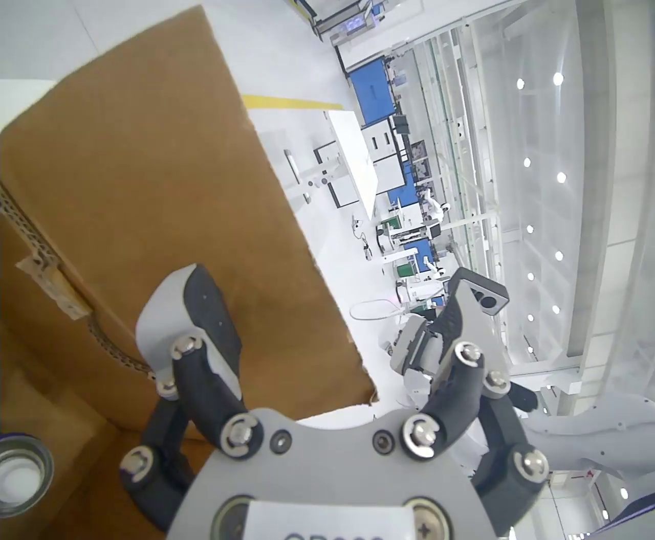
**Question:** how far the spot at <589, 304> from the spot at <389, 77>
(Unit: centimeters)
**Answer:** They're about 665.4 cm apart.

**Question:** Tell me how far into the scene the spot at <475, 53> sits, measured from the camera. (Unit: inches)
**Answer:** The depth is 177.9 in.

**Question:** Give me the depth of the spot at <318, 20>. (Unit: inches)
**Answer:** That's 142.9 in.

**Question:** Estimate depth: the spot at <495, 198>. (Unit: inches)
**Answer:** Estimated at 238.9 in.

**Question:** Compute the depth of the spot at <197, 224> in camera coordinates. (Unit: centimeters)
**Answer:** Estimated at 11.9 cm.

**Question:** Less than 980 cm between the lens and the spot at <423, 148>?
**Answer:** Yes.

